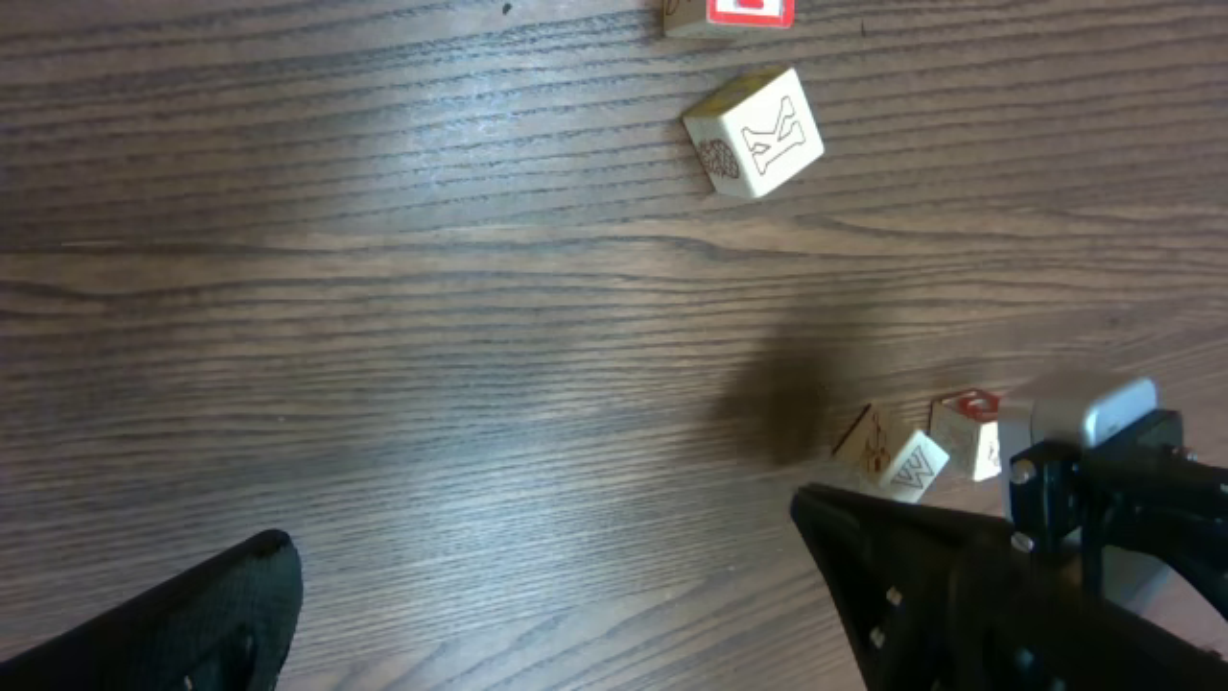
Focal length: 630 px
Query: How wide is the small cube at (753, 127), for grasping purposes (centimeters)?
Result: 3.9 cm.
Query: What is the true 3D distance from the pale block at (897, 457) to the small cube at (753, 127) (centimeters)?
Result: 17.2 cm.
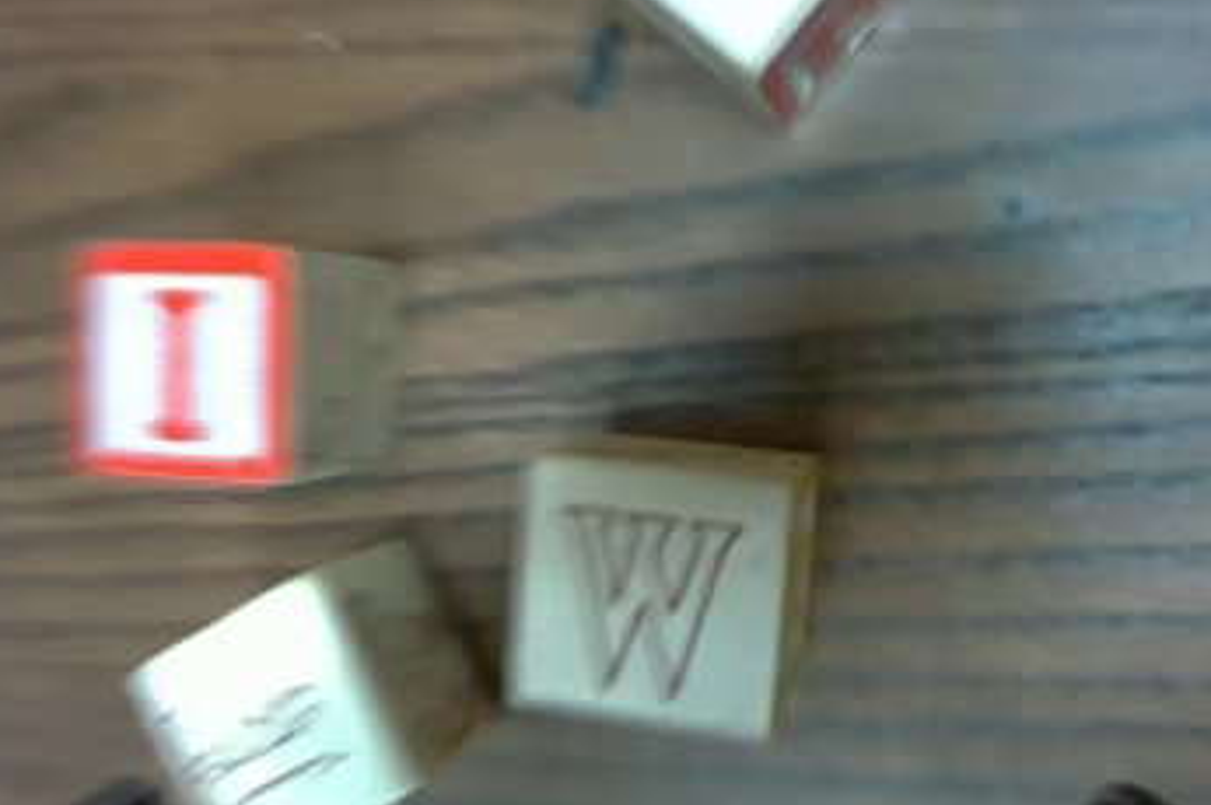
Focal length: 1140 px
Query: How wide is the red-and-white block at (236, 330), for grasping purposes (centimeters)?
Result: 4.1 cm.
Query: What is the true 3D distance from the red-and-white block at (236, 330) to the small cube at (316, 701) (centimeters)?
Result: 4.7 cm.
